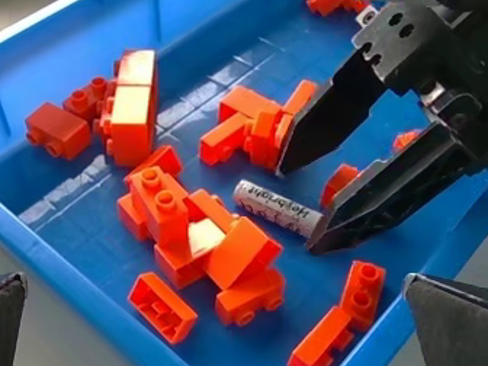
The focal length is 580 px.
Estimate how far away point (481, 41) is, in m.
0.189
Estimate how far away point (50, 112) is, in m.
0.294
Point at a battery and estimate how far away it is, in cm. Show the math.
Location: (263, 204)
Edge pixels: (235, 190), (314, 226)
Apparent span = √((314 − 235)² + (226 − 190)²) = 87 px
Real span ≈ 4.0 cm
Depth = focal length × real span / apparent span = 580 × 4.0 / 87 = 26.7 cm
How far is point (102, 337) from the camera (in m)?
0.183
